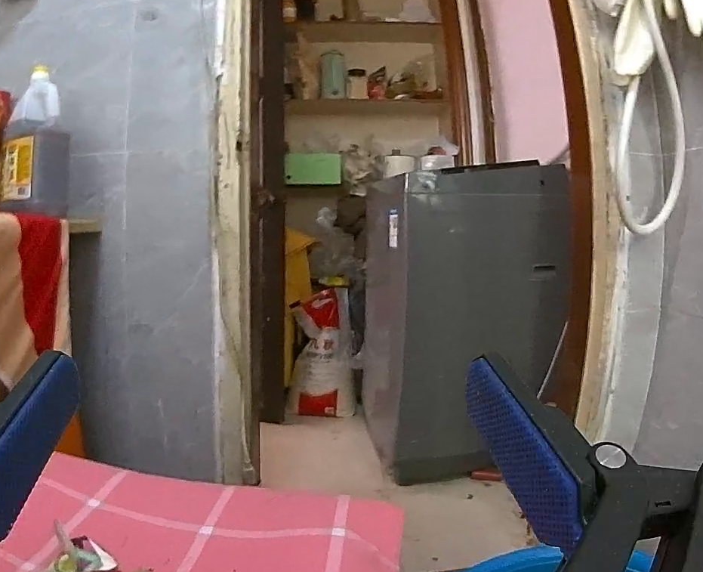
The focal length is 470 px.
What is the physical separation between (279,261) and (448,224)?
0.630m

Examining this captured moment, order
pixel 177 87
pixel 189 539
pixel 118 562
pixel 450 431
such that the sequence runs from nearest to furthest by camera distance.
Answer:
pixel 118 562, pixel 189 539, pixel 177 87, pixel 450 431

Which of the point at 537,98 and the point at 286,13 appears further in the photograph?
the point at 286,13

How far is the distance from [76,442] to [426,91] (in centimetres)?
184.6

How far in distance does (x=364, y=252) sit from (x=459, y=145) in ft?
2.255

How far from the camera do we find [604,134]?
71.7cm

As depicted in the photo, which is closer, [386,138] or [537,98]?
[537,98]

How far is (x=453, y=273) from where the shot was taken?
1.082 meters

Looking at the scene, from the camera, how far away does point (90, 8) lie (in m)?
0.613

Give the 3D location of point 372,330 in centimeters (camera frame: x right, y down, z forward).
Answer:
(6.6, 13.7, 142.4)

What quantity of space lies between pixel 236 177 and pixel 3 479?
0.673m

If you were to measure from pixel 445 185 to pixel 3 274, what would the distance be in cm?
90.9

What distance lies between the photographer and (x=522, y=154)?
1456 mm

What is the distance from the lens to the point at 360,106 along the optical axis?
1878 mm

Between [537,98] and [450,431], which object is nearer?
[450,431]

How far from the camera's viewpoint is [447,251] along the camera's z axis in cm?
107.2

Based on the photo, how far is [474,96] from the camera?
1.757 meters

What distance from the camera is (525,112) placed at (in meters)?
1.377

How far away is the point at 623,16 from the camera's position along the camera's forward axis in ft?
1.874

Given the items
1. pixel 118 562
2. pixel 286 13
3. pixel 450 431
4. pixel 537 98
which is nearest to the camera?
pixel 118 562

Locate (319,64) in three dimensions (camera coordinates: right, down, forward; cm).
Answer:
(-11.7, -94.6, 183.5)

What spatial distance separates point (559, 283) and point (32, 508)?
1165 mm

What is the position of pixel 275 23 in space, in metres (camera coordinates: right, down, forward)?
(-0.237, -0.896, 1.392)
